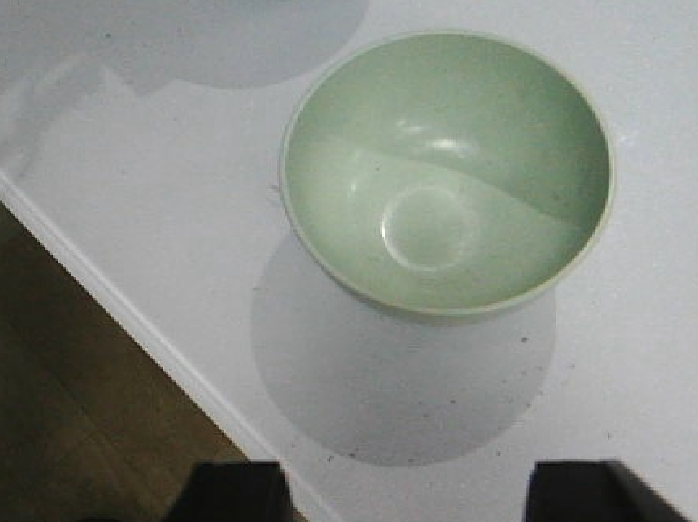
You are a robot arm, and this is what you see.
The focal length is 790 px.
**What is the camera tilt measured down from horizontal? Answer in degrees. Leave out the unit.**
63

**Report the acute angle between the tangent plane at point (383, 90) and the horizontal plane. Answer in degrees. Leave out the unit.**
68

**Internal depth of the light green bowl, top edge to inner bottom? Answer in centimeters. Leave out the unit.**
5.3

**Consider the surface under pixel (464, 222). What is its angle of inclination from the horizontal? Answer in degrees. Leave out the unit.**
15

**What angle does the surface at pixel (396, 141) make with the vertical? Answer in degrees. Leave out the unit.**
53

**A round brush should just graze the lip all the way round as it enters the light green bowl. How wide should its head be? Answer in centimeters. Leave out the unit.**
12.2

